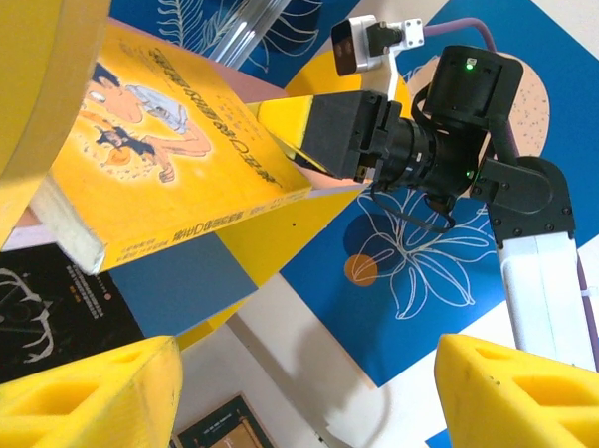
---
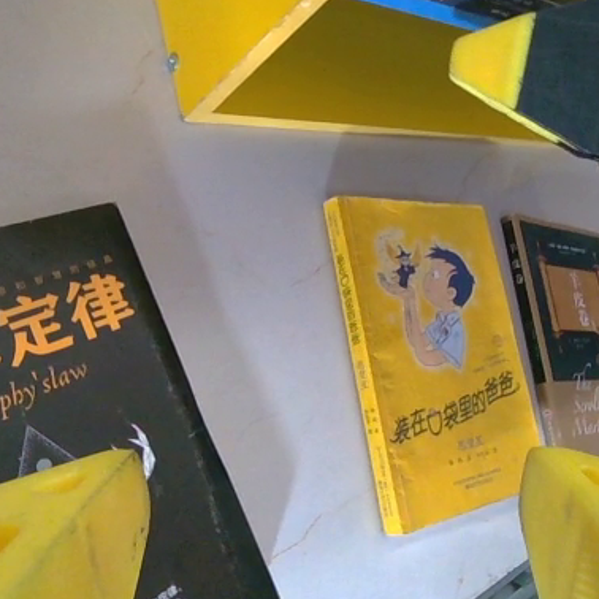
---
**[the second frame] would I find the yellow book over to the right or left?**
right

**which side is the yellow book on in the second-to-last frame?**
left

